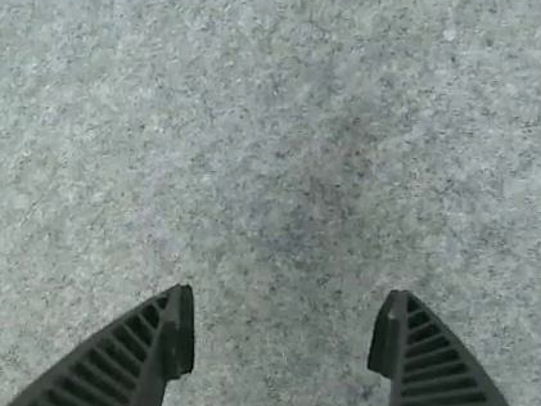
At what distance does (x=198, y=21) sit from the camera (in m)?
0.283

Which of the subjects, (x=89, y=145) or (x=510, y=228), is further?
(x=89, y=145)

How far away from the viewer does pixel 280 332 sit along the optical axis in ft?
0.715

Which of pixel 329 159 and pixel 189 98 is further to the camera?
pixel 189 98

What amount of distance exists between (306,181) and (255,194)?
22mm

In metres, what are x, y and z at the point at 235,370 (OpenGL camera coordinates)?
(-0.013, -0.063, -0.217)

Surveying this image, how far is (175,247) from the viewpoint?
0.242 m

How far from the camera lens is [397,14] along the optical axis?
0.834 feet

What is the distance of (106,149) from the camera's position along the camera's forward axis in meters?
0.270

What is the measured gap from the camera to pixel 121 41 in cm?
29.2

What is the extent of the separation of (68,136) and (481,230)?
19.1cm

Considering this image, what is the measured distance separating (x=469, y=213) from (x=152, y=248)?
0.127m

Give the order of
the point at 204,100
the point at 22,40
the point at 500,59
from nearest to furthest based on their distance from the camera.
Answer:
the point at 500,59, the point at 204,100, the point at 22,40

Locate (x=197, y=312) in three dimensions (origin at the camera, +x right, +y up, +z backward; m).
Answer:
(-0.029, -0.044, -0.229)

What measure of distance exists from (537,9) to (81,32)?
21.5 centimetres

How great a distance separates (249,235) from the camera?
235mm

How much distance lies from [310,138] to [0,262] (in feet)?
0.502

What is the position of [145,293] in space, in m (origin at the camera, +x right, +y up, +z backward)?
(-0.052, -0.038, -0.238)

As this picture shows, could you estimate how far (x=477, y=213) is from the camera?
0.216m

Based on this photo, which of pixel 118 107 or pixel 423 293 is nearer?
pixel 423 293

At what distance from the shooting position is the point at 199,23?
0.282m

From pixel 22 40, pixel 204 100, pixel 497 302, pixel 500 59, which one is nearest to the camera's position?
pixel 497 302

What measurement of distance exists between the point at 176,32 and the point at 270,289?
0.139m
